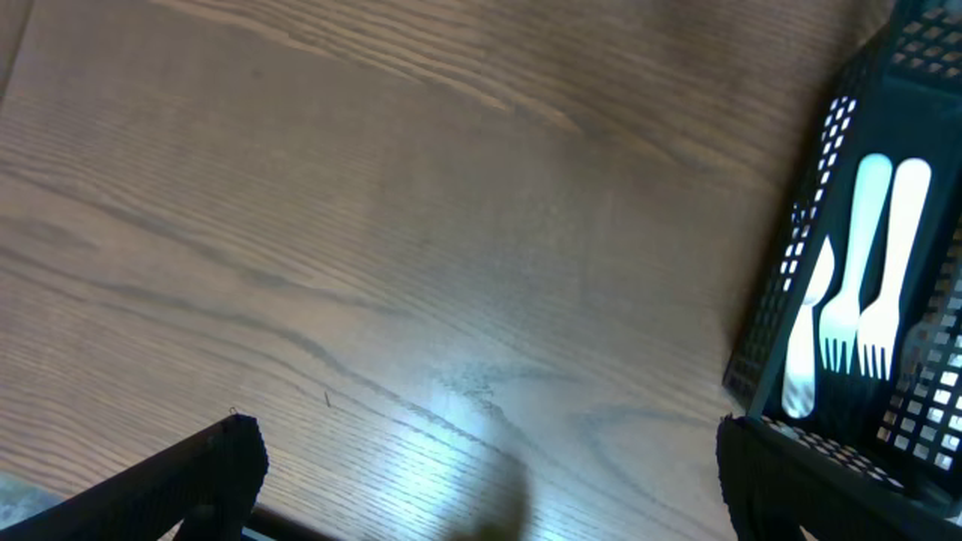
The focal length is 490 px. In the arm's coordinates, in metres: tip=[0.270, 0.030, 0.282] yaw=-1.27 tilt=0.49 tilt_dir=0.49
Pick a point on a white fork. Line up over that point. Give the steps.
White fork: at (913, 173)
Spot straight below the gripper: (519, 324)
Gap right in the image ~ 0.283 m
Gap up in the image ~ 0.116 m
Image right, in the arm's axes = (cos(yaw), sin(yaw)) = (cos(-1.27), sin(-1.27)) = (0.296, -0.955)
Image up, in the arm's axes = (-sin(yaw), cos(yaw)) = (0.955, 0.296)
Move = gap right * image right + gap up * image up = 0.283 * (0.296, -0.955) + 0.116 * (0.955, 0.296) = (0.195, -0.236) m
Target = tip + move = (0.270, 0.030) + (0.195, -0.236) = (0.465, -0.206) m
Length of the move = sqrt(0.195**2 + (-0.236)**2) = 0.306 m
Lined up to begin with (within 0.02 m)? 0.306 >= 0.02, so no
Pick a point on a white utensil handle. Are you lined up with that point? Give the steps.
White utensil handle: at (874, 178)
Spot straight below the gripper: (519, 324)
Gap right in the image ~ 0.256 m
Gap up in the image ~ 0.113 m
Image right, in the arm's axes = (cos(yaw), sin(yaw)) = (cos(-1.27), sin(-1.27)) = (0.296, -0.955)
Image up, in the arm's axes = (-sin(yaw), cos(yaw)) = (0.955, 0.296)
Move = gap right * image right + gap up * image up = 0.256 * (0.296, -0.955) + 0.113 * (0.955, 0.296) = (0.184, -0.211) m
Target = tip + move = (0.270, 0.030) + (0.184, -0.211) = (0.454, -0.181) m
Length of the move = sqrt(0.184**2 + (-0.211)**2) = 0.280 m
Lined up (within 0.02 m)? 0.280 >= 0.02, so no
